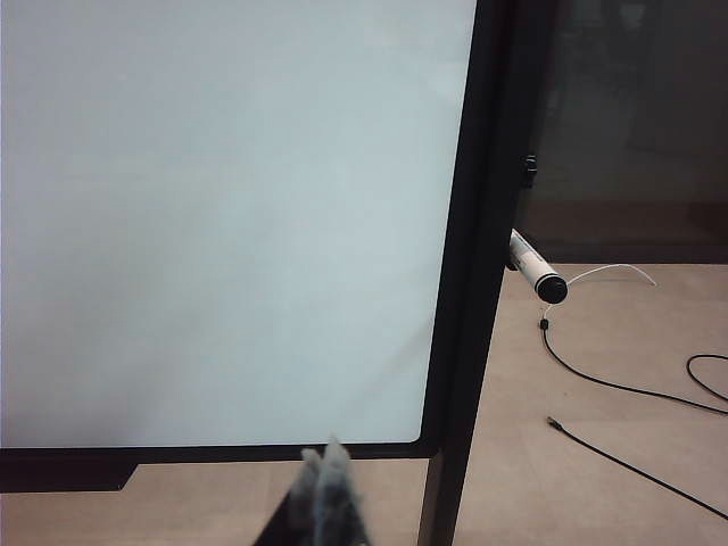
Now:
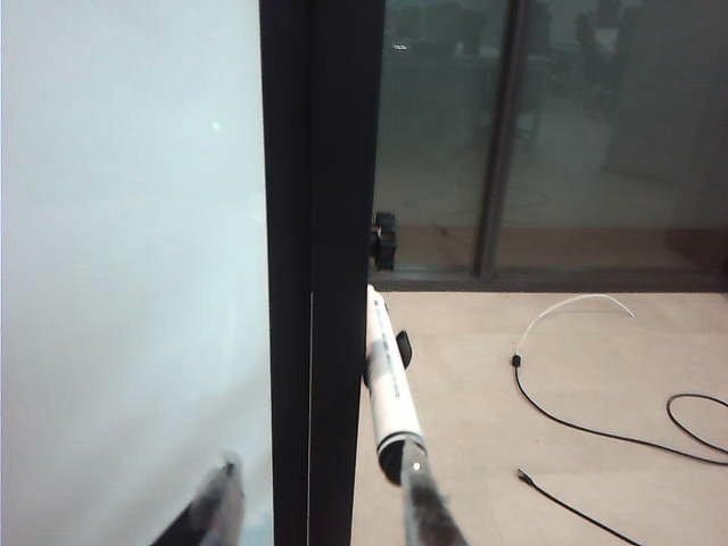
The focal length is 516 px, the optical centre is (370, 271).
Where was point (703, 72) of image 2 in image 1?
[727, 49]
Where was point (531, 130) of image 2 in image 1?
[560, 105]
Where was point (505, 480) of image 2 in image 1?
[536, 426]
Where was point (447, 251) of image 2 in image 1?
hidden
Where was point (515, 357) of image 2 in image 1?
[543, 321]
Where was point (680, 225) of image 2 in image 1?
[702, 198]
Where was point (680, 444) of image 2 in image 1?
[699, 398]
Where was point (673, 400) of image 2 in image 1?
[693, 360]
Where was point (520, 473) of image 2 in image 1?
[550, 420]
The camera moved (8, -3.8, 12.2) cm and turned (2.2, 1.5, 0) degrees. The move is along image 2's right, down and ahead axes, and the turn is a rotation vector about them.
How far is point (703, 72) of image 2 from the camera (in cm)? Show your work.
Same point in image 1: (727, 49)
Lens distortion: small
Without the rotation = (727, 49) rotated by (-2.2, -1.5, 0) degrees = (702, 76)
Parallax in y = 76 - 72 = 4 px, too small to triangulate
Depth: about 179.5 cm
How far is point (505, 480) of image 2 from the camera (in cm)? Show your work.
Same point in image 1: (536, 426)
Lens distortion: small
Without the rotation = (536, 426) rotated by (-2.2, -1.5, 0) degrees = (523, 447)
Parallax in y = 447 - 480 = -33 px
Pixels from centre = 447 - 271 = 176 px
Depth = (focal length * move down - pixels from centre * move ahead) / parallax = (516 * (-3.8) - 176 * 12.2) / (-33) = (-1960.8 - 2147.2) / (-33) = -4108 / (-33) = 124.5 cm
